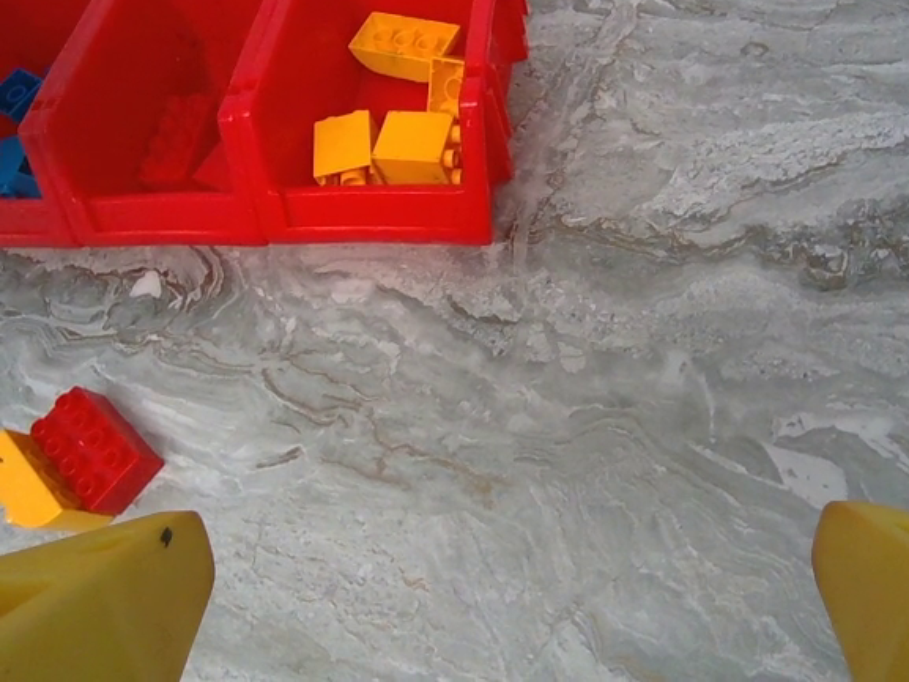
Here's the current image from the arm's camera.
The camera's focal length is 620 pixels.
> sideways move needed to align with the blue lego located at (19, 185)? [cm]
30.4 cm to the left, more or less.
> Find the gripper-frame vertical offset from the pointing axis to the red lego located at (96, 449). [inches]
You'd move 4.7 in down.
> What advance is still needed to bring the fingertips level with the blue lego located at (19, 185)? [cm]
Approximately 30.8 cm.
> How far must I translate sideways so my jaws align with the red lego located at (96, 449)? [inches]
7.9 in to the left, more or less.
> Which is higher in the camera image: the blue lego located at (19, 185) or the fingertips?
In the camera image, the blue lego located at (19, 185) appears higher than the fingertips.
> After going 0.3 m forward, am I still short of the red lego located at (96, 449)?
nope
